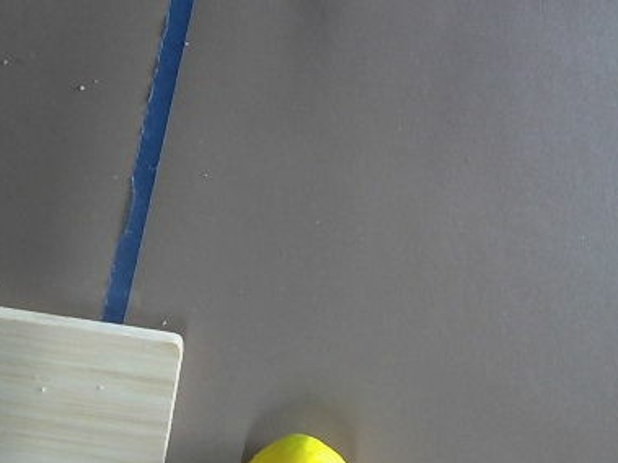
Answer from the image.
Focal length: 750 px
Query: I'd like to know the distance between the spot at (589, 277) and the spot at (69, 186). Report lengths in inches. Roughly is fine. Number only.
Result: 10
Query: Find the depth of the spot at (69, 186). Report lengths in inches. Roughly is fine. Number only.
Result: 13
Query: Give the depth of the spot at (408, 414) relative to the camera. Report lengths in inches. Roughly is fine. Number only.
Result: 14
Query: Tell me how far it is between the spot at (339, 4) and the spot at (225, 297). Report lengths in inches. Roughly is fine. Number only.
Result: 6
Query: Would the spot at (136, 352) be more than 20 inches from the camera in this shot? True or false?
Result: False
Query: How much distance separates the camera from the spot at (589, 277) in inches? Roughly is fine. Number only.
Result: 14
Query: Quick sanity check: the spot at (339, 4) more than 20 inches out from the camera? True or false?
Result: False
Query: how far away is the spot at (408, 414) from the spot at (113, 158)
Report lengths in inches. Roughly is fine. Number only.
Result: 7
